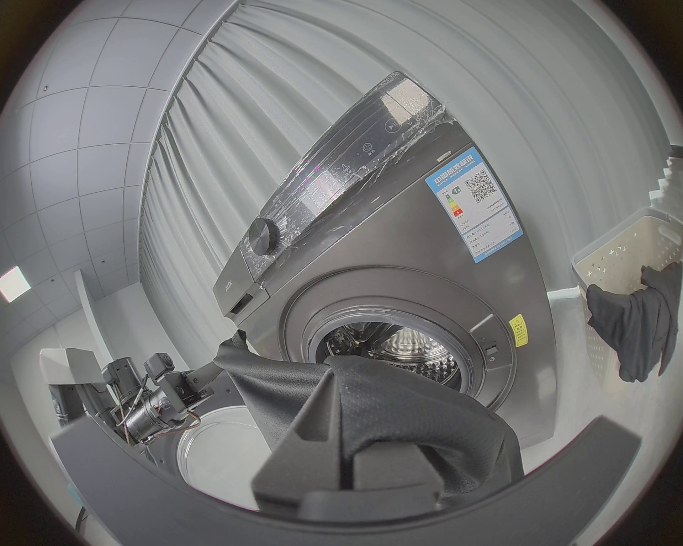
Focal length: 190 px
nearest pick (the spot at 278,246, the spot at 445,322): spot at 445,322
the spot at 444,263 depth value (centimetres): 20.0
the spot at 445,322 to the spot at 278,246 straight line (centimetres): 26.9
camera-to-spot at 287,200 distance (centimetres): 24.9
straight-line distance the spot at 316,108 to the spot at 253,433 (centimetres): 114.7
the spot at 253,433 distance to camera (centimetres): 29.1
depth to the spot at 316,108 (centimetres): 65.7
